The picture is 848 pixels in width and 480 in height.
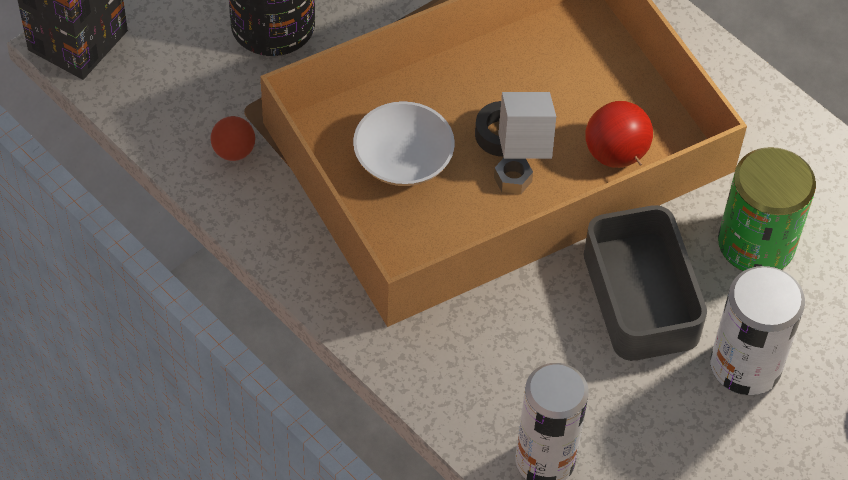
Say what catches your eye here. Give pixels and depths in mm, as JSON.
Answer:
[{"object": "ball", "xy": [232, 138], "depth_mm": 2003}, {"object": "can", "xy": [766, 209], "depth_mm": 1893}]

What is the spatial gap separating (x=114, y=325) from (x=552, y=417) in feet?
1.30

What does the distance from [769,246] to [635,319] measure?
0.14 m

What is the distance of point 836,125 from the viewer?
2080mm

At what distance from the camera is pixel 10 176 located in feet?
5.01

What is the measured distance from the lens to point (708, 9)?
10.502 feet

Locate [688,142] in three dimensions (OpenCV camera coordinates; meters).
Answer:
(0.258, -0.095, 2.060)

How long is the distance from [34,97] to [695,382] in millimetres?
898

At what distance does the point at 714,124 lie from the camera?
203.6cm

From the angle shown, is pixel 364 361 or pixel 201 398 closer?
pixel 201 398

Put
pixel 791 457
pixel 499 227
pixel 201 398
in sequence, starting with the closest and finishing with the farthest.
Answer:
pixel 201 398, pixel 791 457, pixel 499 227

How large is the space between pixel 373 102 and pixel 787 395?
495mm

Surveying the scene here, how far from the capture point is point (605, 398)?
1.91 m

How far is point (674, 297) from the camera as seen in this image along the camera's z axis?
1.96 metres

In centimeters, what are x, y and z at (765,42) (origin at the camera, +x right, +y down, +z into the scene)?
(51.2, -29.6, 317.0)

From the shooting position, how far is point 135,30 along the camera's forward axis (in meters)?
2.12

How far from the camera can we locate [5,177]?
154.0cm

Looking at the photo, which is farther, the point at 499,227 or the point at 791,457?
the point at 499,227
